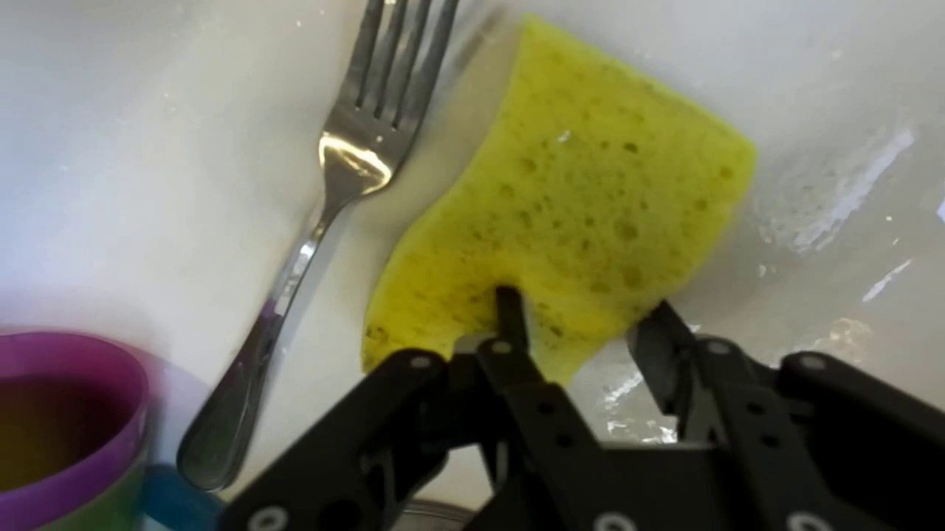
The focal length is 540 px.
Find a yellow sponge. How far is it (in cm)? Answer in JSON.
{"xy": [582, 214], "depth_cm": 15.1}
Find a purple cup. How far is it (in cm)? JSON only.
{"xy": [74, 358], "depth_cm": 20.1}
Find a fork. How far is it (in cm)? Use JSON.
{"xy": [375, 116], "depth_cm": 16.4}
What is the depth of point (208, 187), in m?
0.180
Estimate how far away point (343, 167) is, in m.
0.170
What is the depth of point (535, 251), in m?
0.156
